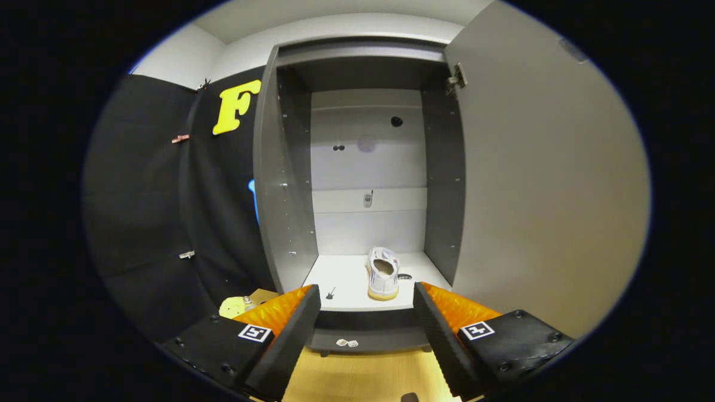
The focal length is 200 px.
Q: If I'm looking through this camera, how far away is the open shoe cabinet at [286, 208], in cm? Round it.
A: 39
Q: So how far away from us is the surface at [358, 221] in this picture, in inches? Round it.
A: 23
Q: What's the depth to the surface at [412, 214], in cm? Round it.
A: 57
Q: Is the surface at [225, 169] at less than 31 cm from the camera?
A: No.
